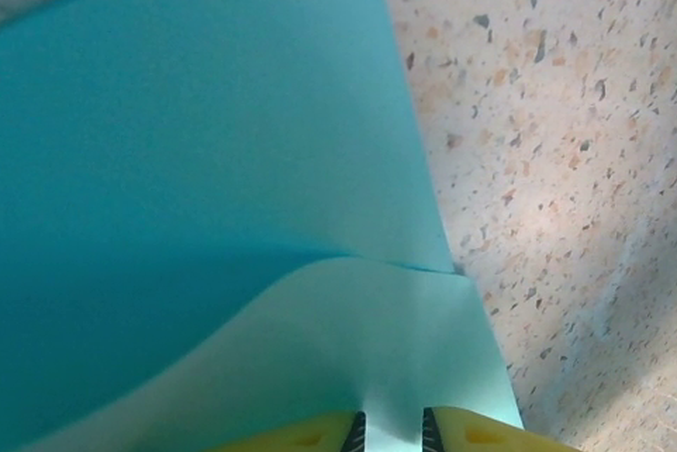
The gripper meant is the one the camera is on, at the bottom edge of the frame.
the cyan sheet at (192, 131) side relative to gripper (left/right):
Left.
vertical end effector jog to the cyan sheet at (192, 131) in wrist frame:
5.7 centimetres up.
